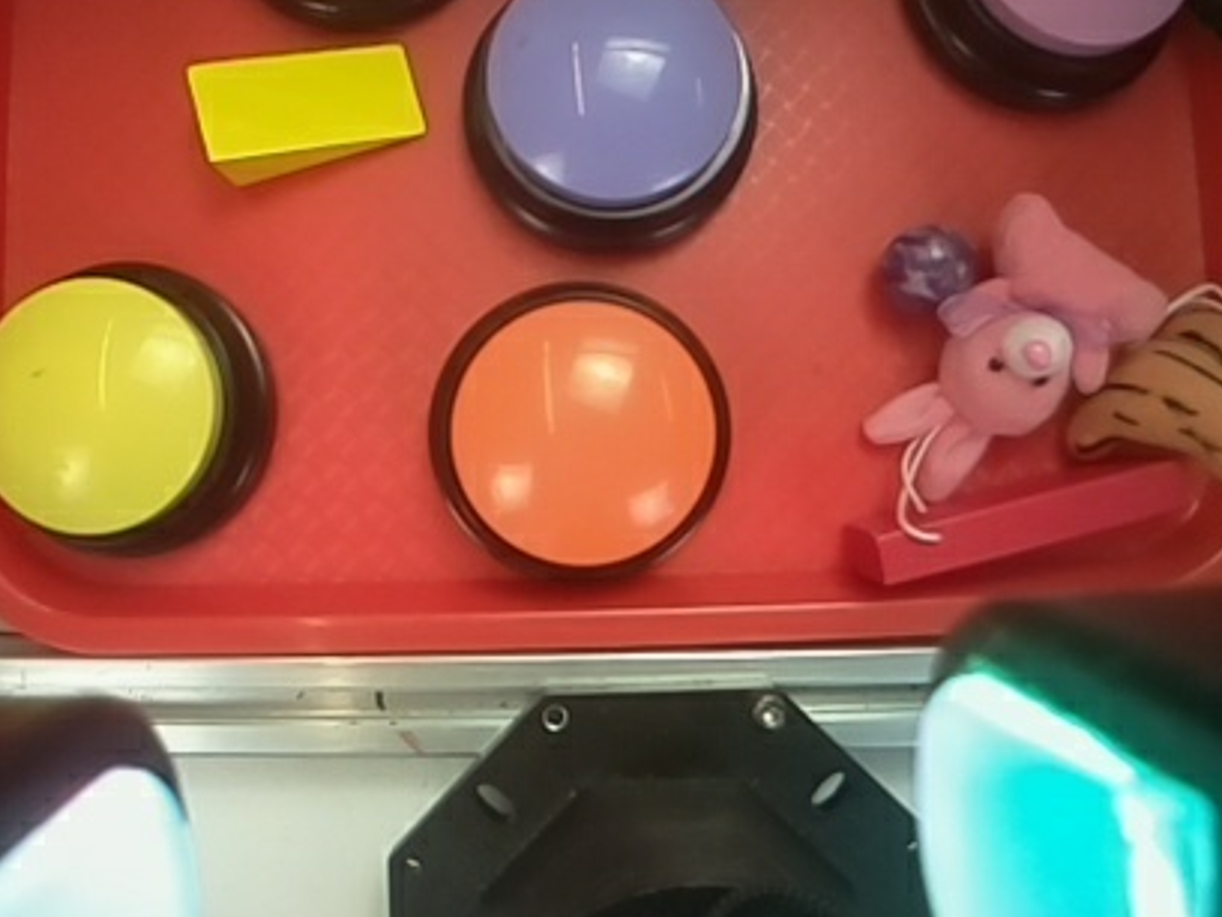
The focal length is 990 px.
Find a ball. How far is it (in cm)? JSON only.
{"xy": [926, 265], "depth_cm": 27.5}
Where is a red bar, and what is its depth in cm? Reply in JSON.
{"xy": [1025, 531], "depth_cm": 27.8}
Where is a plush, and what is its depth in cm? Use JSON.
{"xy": [1001, 361], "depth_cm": 27.4}
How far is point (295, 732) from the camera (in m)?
0.288
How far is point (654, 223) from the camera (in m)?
0.283
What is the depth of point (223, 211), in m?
0.300
